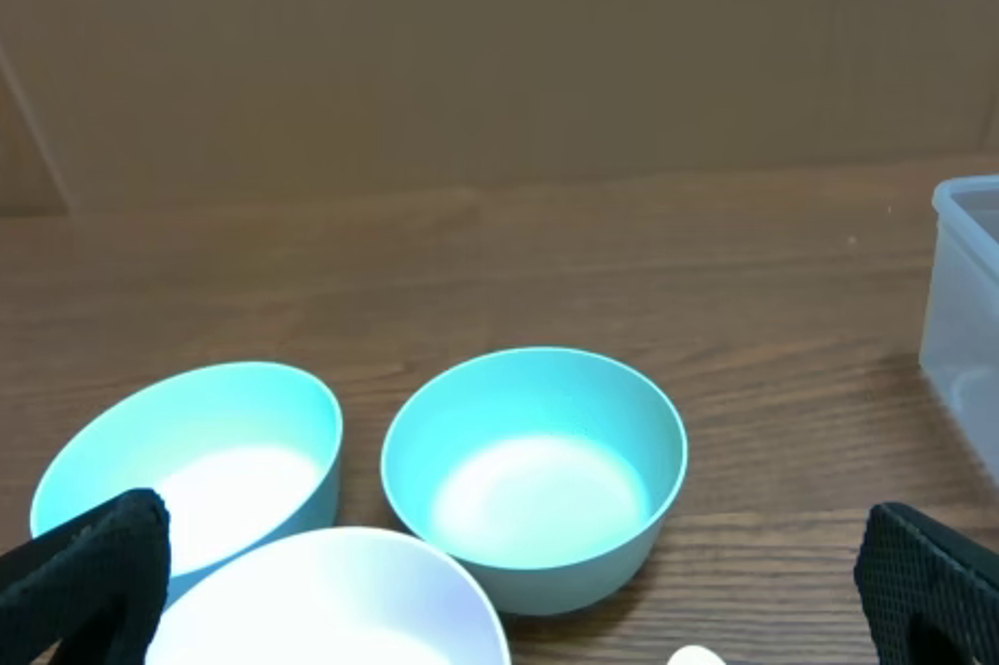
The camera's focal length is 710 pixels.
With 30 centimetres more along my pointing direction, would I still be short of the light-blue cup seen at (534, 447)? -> nope
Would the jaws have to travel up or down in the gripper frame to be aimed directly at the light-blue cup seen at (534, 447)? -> down
